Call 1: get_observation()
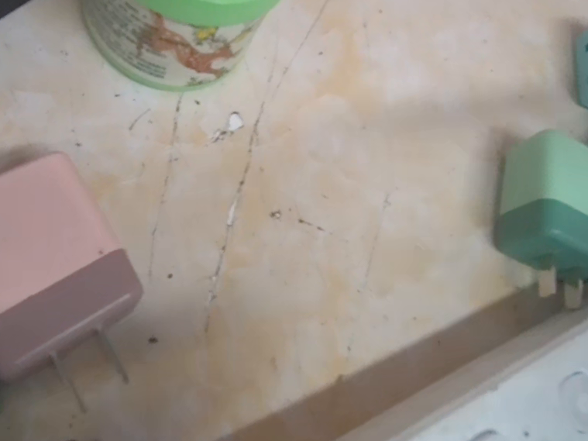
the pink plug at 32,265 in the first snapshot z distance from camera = 12.4cm
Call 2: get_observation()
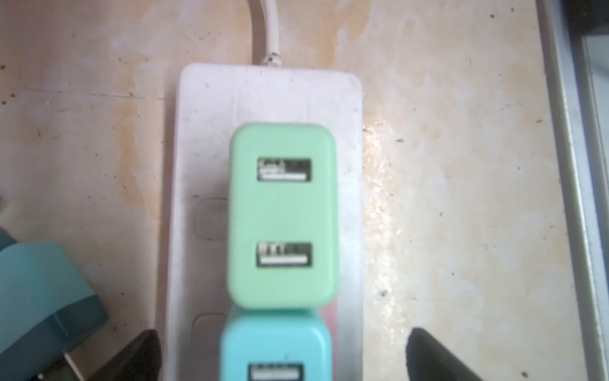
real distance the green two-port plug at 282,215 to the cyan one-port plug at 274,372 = 3.3cm
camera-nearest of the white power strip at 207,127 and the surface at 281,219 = the surface at 281,219
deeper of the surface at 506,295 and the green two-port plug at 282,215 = the surface at 506,295
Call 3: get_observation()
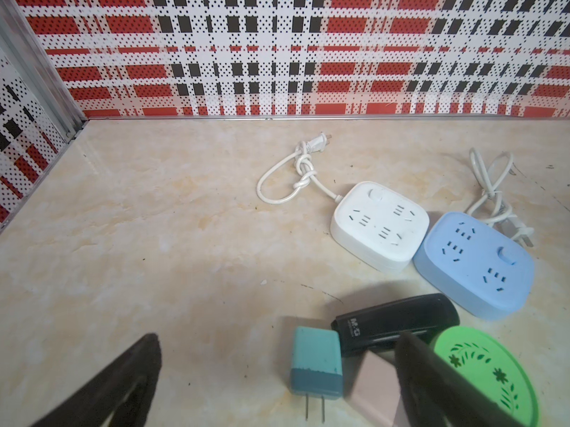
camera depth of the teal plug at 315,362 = 19.8cm
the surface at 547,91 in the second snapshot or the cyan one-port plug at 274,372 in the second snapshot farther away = the surface at 547,91 in the second snapshot
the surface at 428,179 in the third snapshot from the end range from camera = 22.0cm
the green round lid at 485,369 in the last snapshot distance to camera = 18.3cm
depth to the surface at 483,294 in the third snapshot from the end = 21.5cm
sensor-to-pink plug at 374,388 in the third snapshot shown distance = 19.1cm
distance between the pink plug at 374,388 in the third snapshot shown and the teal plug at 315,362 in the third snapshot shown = 4.8cm
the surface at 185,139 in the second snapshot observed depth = 10.3cm
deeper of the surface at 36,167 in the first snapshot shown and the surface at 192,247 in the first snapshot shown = the surface at 192,247 in the first snapshot shown
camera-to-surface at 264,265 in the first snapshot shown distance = 18.0cm
